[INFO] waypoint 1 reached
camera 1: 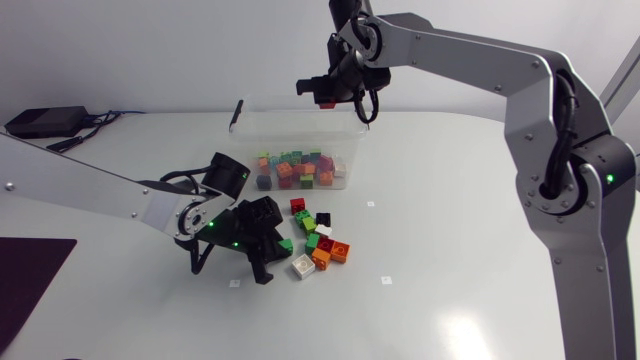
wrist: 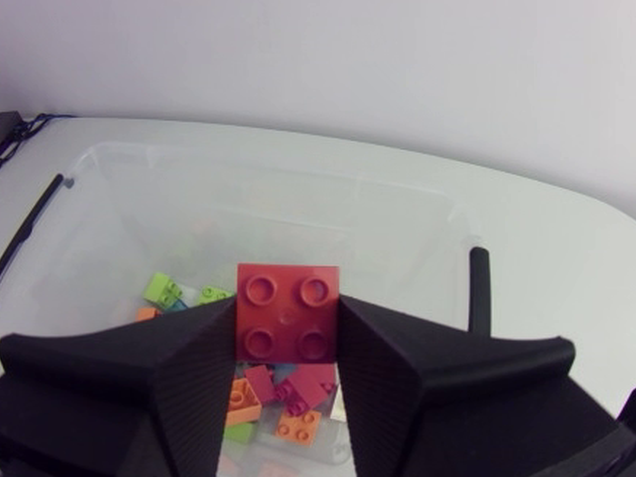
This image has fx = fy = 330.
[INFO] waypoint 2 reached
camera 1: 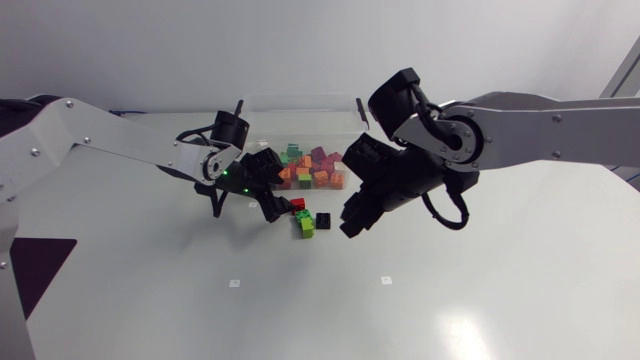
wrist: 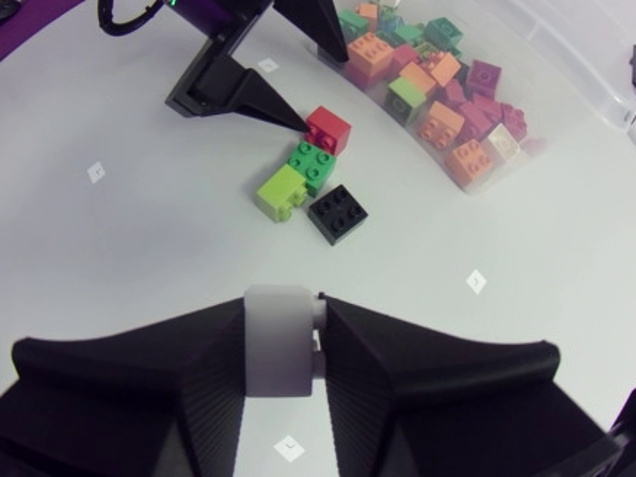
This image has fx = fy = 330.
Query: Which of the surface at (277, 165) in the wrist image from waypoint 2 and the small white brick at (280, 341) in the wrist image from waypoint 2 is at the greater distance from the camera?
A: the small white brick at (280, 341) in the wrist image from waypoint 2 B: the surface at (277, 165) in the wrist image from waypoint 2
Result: B: the surface at (277, 165) in the wrist image from waypoint 2
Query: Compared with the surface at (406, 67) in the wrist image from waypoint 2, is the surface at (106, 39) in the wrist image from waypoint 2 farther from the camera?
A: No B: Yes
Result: B: Yes
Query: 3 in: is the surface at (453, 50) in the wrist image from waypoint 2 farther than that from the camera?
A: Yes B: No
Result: A: Yes
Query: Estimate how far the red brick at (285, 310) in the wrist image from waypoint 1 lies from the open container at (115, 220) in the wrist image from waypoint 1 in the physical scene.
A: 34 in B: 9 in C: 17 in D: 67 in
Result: B: 9 in
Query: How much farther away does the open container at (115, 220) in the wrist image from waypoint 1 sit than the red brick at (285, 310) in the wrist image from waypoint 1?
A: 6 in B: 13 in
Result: A: 6 in
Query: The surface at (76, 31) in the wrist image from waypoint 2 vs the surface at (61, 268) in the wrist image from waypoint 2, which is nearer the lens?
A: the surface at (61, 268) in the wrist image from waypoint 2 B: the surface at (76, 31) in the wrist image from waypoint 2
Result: A: the surface at (61, 268) in the wrist image from waypoint 2
